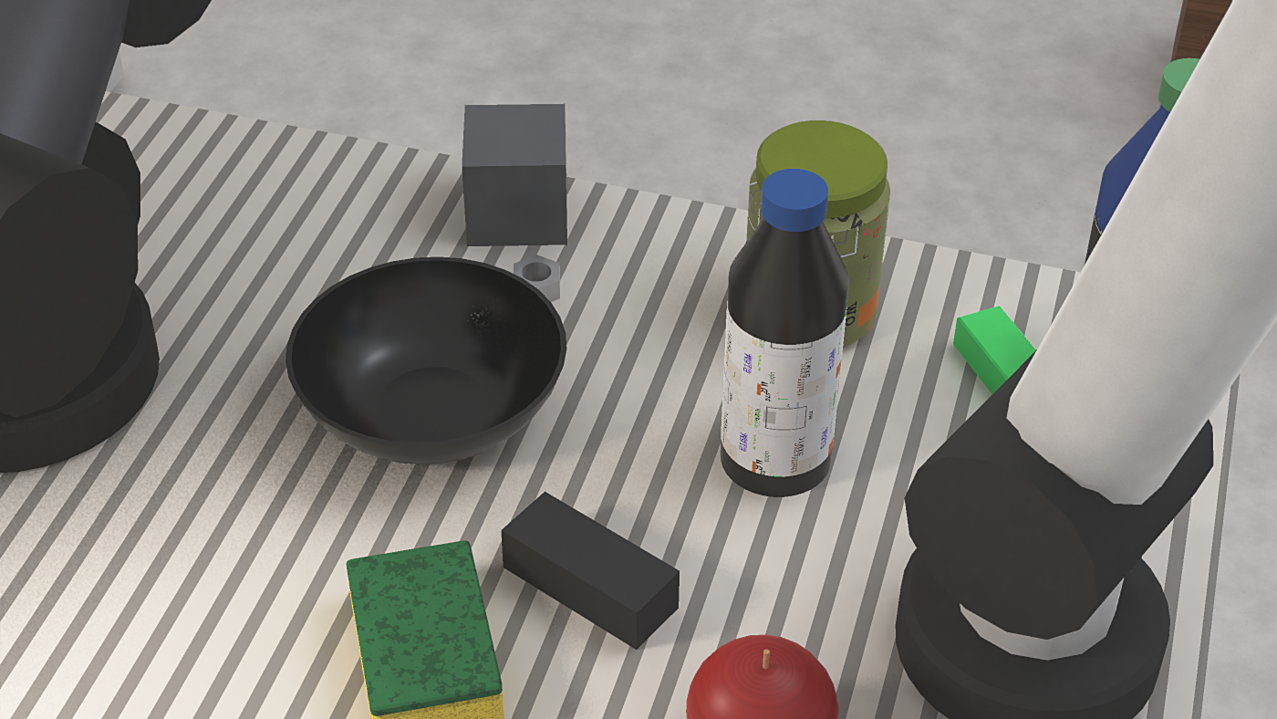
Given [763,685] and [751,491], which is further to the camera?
[751,491]

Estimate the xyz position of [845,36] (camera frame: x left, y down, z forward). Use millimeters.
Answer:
(-272, -424, 2714)

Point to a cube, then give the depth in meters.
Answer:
(514,174), 1.145 meters

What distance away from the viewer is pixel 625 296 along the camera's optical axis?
3.767ft

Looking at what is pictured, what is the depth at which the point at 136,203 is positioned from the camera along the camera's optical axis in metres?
1.03

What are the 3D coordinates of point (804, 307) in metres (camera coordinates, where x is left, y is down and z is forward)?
(-0.077, -0.024, 0.954)

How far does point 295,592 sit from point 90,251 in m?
0.21

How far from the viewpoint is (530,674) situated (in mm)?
954

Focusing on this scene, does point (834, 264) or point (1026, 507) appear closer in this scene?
point (1026, 507)

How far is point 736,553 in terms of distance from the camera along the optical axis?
39.74 inches

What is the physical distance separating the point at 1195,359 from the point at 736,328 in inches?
10.44

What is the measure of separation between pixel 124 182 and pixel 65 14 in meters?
0.12

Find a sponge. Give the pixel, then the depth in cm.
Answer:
(424,635), 93.4 cm

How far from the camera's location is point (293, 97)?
2609 mm

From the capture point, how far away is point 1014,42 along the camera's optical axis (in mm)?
2707

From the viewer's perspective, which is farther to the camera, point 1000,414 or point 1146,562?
point 1146,562

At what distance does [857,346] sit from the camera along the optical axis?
1.12 metres

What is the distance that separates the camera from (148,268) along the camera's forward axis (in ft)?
3.82

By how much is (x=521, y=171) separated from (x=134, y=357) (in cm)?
23.5
